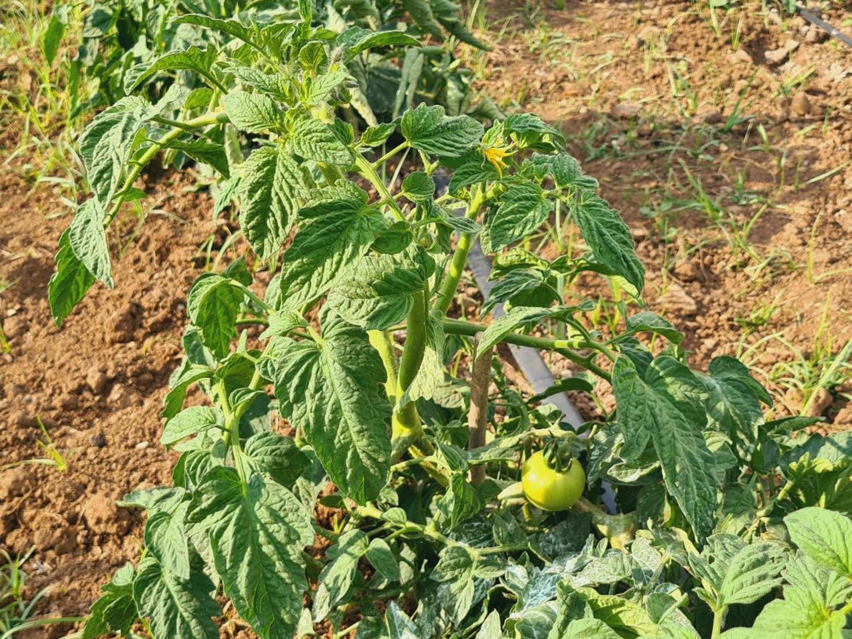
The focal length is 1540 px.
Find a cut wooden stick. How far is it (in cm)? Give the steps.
Pixel: (479, 409)
Opposite edges: (474, 485), (481, 352)
Apparent size = √((481 − 474)² + (485 − 352)²) = 133 px
True size ≈ 14.0 cm
Depth = focal length × true size / apparent size = 1540 × 14.0 / 133 = 162.1 cm
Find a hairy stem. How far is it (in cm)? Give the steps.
Pixel: (536, 343)
Opposite edges: (444, 320), (607, 372)
Apparent size = √((607 − 444)² + (372 − 320)²) = 171 px
True size ≈ 16.9 cm
Depth = focal length × true size / apparent size = 1540 × 16.9 / 171 = 152.2 cm
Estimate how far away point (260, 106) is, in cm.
140.4
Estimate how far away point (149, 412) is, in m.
2.12
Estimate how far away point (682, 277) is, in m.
2.33
